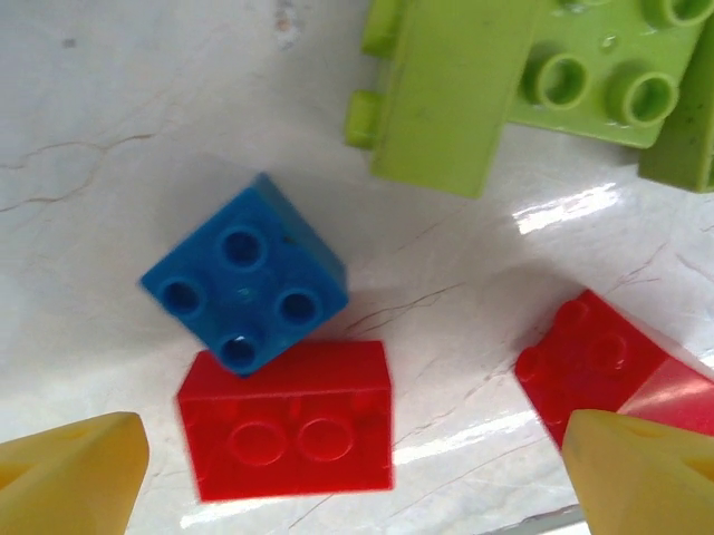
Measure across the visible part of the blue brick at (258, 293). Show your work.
Actual size ~ 3.0 cm
Edges: (200, 226), (299, 339)
Size in pixels = sqrt((299 - 200)**2 + (339 - 226)**2) = 150 px
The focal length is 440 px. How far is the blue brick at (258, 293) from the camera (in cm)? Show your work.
Depth = focal length * actual size / size in pixels = 440 * 3.0 / 150 = 8.8 cm
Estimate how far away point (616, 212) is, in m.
0.107
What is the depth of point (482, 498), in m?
0.141
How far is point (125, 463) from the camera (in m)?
0.086
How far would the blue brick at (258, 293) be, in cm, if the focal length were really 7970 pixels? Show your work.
Depth = focal length * actual size / size in pixels = 7970 * 3.0 / 150 = 159.4 cm
